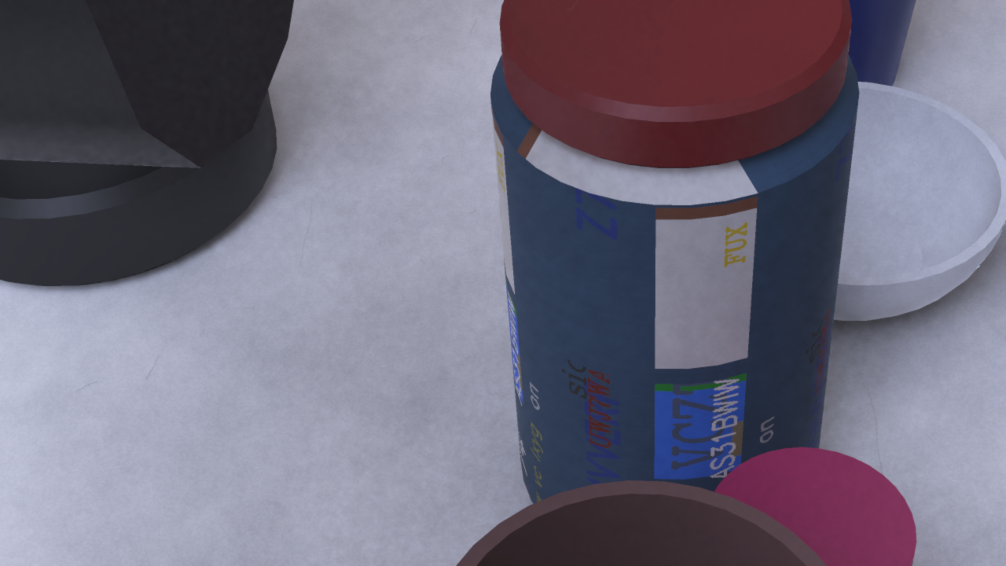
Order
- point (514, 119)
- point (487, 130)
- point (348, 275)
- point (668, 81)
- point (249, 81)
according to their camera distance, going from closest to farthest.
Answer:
point (249, 81) → point (668, 81) → point (514, 119) → point (348, 275) → point (487, 130)

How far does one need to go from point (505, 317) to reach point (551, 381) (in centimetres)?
10.6

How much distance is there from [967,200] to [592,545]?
8.76 inches

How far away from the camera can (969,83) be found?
53.9cm

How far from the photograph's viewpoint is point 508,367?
18.11 inches

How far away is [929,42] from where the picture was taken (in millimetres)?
556

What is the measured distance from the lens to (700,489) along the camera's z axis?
29.0 cm

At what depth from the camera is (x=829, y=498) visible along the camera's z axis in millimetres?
341

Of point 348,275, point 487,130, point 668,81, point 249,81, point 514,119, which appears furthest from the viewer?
point 487,130

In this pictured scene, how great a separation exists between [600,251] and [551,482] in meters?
0.088

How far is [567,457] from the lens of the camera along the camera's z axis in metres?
0.384

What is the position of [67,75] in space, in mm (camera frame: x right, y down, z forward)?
(-43, -20, 161)

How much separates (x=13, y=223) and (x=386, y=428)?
0.415 ft

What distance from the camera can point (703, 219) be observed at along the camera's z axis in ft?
1.045

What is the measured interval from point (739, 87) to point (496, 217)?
0.668 feet

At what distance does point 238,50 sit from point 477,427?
0.844 feet

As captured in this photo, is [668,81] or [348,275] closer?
[668,81]

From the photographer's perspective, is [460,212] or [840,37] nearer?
[840,37]

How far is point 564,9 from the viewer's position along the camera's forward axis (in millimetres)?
330

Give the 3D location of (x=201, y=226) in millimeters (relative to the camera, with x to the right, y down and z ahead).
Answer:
(-91, -17, 495)

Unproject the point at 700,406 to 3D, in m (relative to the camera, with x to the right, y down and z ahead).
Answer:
(0.043, 0.027, 0.356)

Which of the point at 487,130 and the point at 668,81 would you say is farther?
the point at 487,130

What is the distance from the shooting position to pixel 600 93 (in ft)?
1.016
